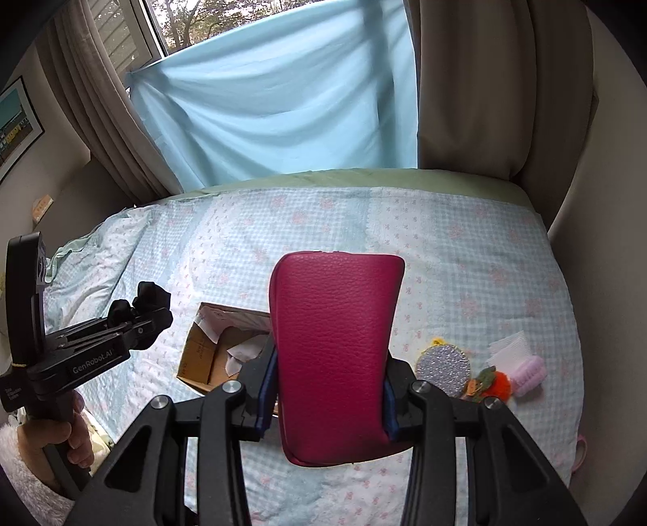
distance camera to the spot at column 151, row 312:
6.7 in.
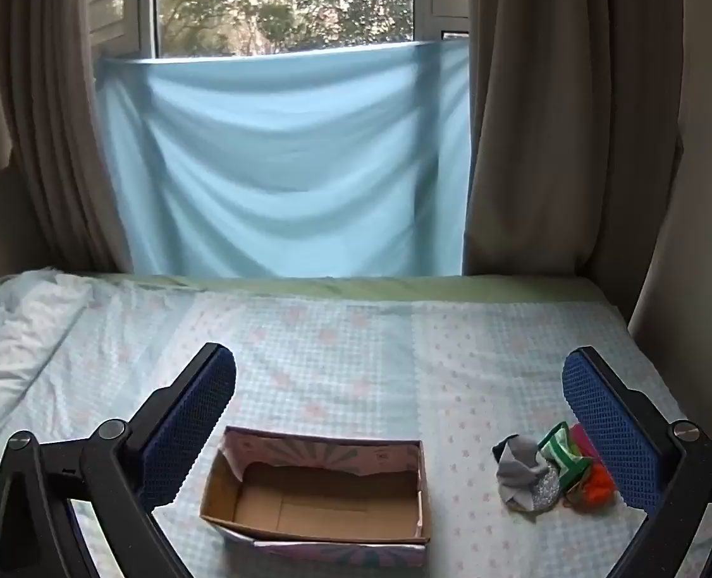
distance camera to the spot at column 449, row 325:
34.8 in.
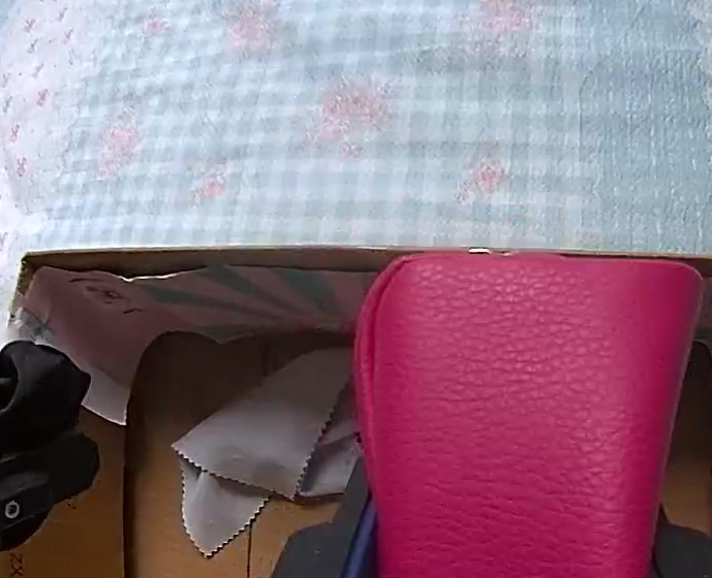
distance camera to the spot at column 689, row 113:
11.3 in.
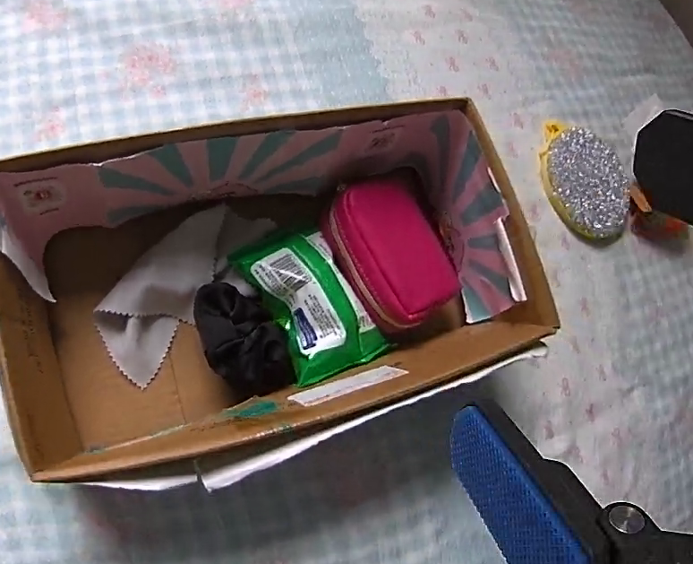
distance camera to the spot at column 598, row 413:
17.4 in.
